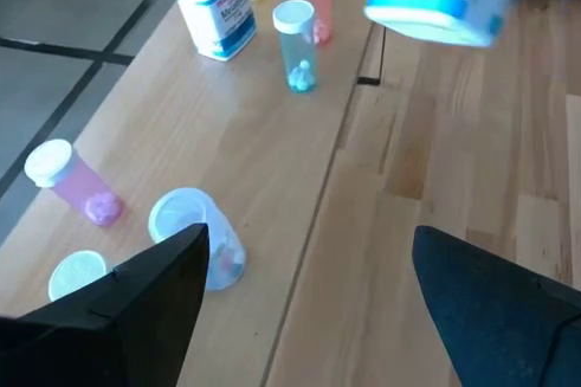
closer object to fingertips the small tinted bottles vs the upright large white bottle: the small tinted bottles
